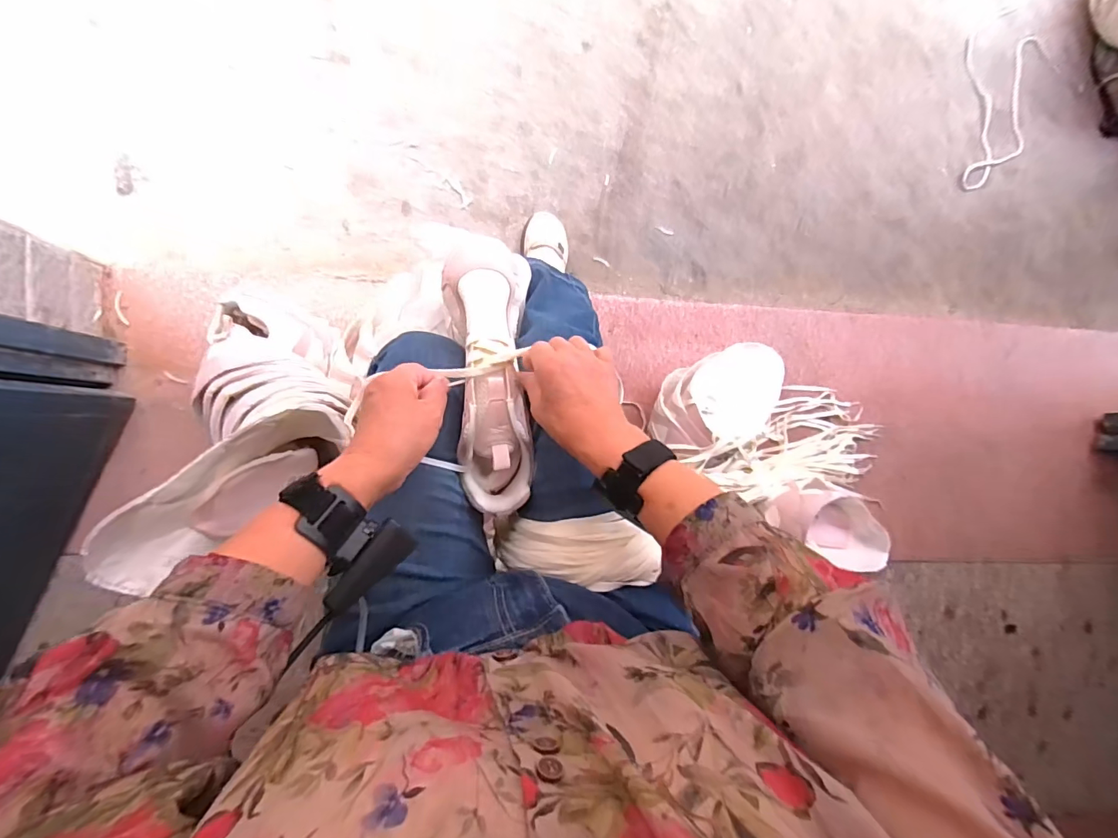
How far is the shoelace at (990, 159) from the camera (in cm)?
111.0
